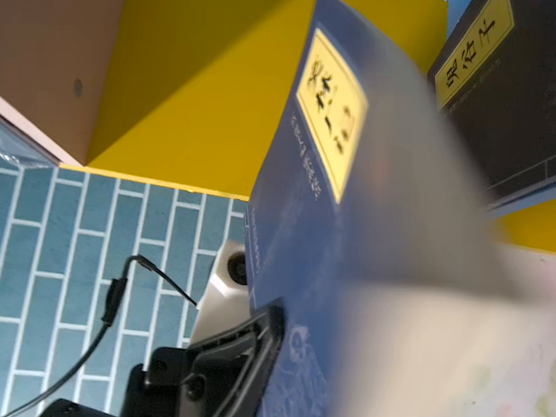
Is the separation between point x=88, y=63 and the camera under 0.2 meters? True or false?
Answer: False
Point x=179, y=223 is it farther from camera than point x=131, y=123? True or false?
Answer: True
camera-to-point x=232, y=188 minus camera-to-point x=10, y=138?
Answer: 0.053 meters
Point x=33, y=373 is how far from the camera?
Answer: 0.533 meters
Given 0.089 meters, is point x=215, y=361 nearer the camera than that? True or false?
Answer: False
